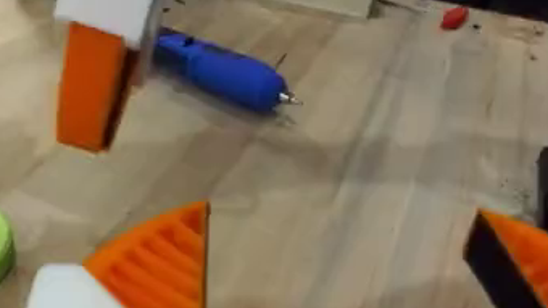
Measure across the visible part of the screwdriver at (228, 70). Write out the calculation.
Actual span ≈ 4.7 cm
Edge pixels: (218, 98), (235, 52)
Span in the image = √((235 − 218)² + (98 − 52)²) = 49 px
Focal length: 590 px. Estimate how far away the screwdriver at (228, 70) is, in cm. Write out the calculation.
Distance = focal length × actual span ÷ span in the image = 590 × 4.7 ÷ 49 = 56.6 cm
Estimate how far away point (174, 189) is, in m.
0.475
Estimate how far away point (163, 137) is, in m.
0.537
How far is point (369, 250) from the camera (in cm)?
43.2
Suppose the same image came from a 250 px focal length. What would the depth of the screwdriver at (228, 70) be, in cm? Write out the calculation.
Distance = focal length × actual span ÷ span in the image = 250 × 4.7 ÷ 49 = 24.0 cm
